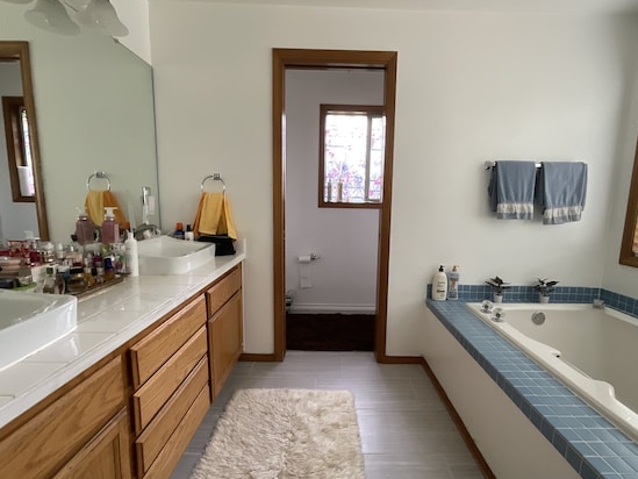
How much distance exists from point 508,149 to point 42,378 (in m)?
2.52

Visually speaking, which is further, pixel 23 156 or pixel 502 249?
pixel 502 249

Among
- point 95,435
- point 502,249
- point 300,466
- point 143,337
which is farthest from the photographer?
point 502,249

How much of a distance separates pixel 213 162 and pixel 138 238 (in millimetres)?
682

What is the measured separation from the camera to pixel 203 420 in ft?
5.85

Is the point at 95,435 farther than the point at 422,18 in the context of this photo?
No

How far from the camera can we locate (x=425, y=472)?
1.40 meters

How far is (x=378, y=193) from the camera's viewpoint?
3284 millimetres

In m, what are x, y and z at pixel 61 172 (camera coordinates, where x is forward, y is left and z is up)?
(1.43, 1.13, 0.30)

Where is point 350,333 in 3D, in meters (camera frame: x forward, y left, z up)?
(2.85, -0.30, -0.86)

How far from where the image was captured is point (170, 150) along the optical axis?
2.17 metres

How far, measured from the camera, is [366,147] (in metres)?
3.22

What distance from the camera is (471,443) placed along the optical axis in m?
1.52

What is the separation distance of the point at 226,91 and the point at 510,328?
89.8 inches

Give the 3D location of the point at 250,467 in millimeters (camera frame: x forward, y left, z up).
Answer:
(1425, 305, -1034)

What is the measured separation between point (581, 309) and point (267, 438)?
2142 mm

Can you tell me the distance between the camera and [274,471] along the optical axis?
4.60 ft

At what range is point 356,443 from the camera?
1.56 metres

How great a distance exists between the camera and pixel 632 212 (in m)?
1.97

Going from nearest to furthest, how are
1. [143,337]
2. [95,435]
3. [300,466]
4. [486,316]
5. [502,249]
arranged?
[95,435]
[143,337]
[300,466]
[486,316]
[502,249]

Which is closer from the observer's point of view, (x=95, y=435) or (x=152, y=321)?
(x=95, y=435)

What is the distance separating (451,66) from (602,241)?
5.44ft

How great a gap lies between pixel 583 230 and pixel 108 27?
3055mm
